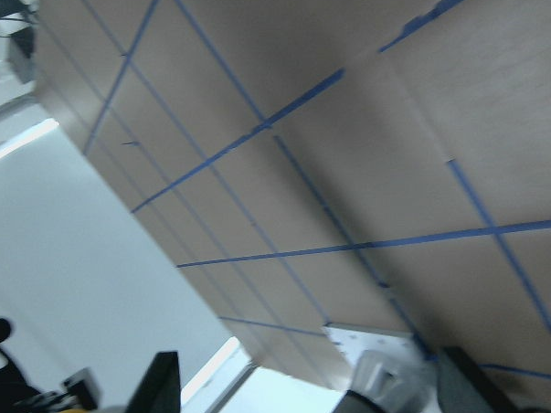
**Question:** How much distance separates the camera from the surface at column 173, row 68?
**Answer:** approx. 72.0 cm

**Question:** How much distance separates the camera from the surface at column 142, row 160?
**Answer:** approx. 107.7 cm

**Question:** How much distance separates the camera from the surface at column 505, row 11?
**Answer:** approx. 34.0 cm

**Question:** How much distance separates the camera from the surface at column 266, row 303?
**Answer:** approx. 111.0 cm

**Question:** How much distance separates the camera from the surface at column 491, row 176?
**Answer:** approx. 44.2 cm

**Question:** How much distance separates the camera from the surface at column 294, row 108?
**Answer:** approx. 57.8 cm

